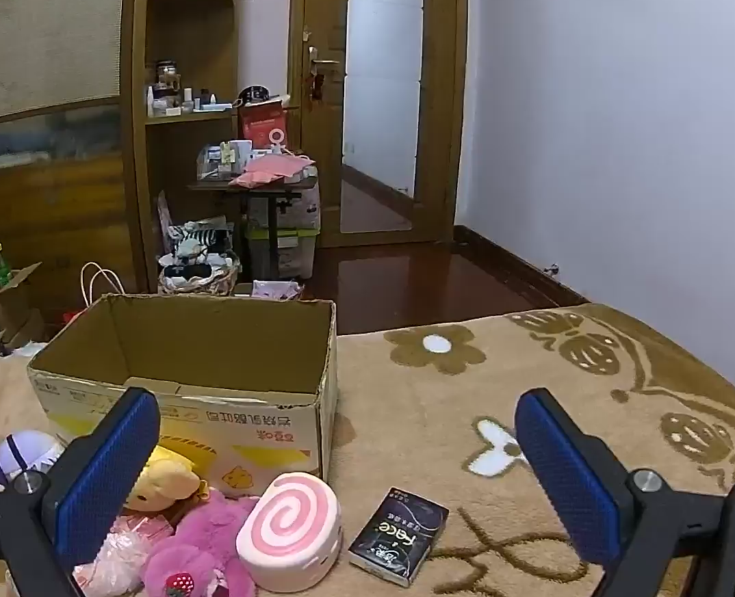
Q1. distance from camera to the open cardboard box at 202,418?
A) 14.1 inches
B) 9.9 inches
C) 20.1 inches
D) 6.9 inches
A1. B

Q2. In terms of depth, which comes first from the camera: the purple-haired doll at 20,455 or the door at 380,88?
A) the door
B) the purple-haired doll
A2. B

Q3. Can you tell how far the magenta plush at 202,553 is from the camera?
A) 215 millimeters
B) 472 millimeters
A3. A

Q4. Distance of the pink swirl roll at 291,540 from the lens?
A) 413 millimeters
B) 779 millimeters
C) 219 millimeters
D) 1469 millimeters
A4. C

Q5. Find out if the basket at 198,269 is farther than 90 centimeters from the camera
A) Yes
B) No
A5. A

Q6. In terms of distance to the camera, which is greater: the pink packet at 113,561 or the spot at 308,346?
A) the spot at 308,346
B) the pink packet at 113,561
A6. A

